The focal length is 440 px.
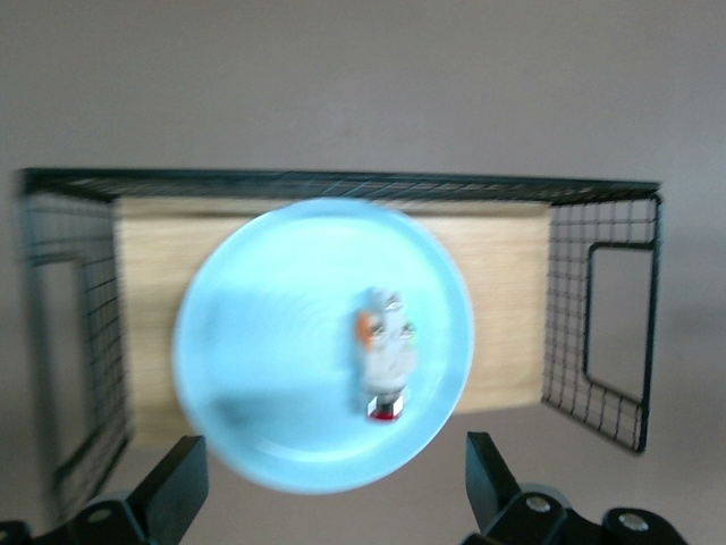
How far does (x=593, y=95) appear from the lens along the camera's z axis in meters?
0.50

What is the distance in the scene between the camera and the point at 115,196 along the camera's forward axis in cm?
29.0

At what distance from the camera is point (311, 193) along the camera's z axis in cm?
27.8

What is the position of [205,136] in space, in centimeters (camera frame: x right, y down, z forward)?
(-14.8, -13.0, 40.4)

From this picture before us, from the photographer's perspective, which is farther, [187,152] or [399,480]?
[399,480]

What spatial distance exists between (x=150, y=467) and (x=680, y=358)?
0.64 m

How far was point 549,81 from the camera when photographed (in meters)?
0.48

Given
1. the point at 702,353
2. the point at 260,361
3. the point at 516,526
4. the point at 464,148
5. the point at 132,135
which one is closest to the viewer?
the point at 516,526

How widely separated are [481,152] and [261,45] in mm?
245

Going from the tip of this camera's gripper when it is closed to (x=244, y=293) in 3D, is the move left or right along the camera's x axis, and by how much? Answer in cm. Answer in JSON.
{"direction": "left", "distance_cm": 6.8}

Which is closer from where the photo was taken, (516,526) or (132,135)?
(516,526)

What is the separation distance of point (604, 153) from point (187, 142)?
1.489 ft

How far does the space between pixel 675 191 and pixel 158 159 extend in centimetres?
58.9

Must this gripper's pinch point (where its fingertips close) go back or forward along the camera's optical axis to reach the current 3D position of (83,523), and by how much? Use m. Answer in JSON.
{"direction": "back", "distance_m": 0.065}

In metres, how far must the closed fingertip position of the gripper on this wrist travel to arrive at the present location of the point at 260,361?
0.14

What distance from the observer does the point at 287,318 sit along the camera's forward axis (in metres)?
0.29

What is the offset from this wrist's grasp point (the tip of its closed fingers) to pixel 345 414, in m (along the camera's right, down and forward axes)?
(-0.005, 0.035, 0.147)

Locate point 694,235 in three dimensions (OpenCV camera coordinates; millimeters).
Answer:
(416, -53, 552)

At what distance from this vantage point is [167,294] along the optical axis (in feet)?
1.04

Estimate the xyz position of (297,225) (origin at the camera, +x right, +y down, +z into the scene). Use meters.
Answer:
(-0.044, -0.033, 0.283)

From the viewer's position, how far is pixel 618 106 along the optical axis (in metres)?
0.51

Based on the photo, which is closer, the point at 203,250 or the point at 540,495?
the point at 540,495

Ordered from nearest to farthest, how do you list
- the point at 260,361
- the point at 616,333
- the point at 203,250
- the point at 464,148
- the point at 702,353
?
the point at 260,361
the point at 203,250
the point at 464,148
the point at 616,333
the point at 702,353

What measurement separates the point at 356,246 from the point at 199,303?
0.10 metres

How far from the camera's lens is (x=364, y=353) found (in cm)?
28.3

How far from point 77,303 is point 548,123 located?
20.14 inches

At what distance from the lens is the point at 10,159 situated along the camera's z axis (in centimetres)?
37.0
